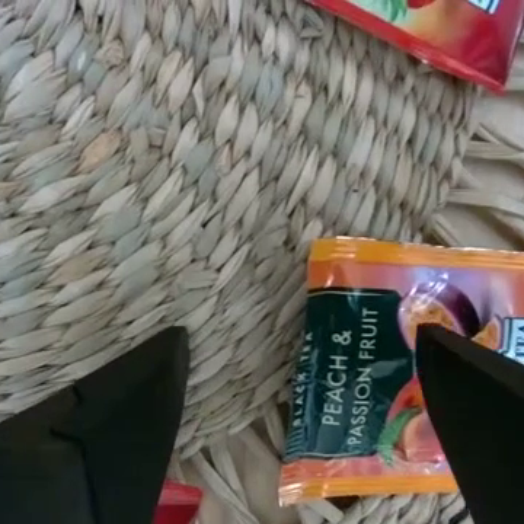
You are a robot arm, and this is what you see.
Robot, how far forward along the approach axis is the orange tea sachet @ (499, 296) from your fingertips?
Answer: 10 millimeters
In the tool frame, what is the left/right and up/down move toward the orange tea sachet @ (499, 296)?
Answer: right 49 millimeters, up 9 millimeters
